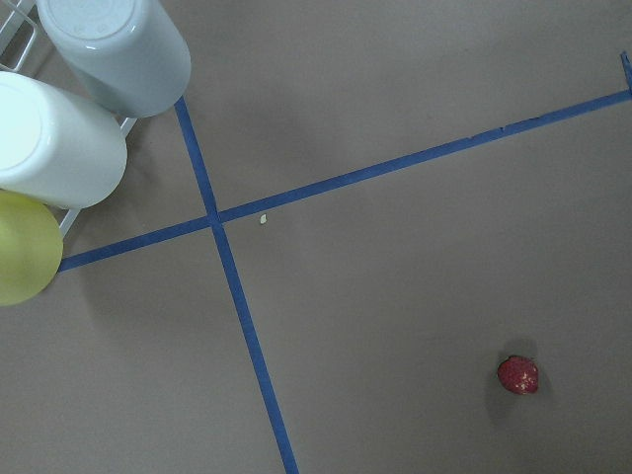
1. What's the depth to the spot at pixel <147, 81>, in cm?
28.4 centimeters
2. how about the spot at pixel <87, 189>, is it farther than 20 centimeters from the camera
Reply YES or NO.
YES
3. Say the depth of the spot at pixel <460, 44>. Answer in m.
0.415 meters
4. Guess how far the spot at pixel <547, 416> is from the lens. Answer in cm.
39.7 centimeters
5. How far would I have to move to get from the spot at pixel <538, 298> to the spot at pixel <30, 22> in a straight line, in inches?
19.5 inches
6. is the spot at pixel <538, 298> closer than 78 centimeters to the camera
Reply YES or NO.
YES
